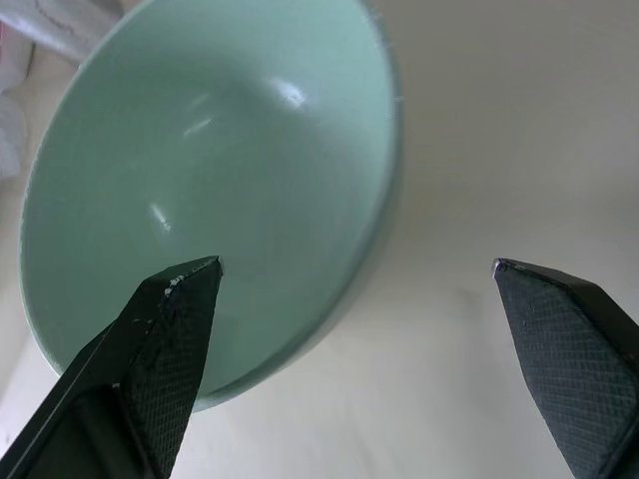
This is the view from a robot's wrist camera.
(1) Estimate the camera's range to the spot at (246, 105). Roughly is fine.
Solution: Close to 0.15 metres.
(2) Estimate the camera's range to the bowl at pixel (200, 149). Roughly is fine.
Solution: Close to 0.16 metres.
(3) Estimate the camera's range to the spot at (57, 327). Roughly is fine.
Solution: Close to 0.12 metres.
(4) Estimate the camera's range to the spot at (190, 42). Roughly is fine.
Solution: Close to 0.14 metres.
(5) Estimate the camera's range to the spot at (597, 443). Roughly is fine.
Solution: Close to 0.06 metres.
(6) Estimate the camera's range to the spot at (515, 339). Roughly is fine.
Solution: Close to 0.09 metres.
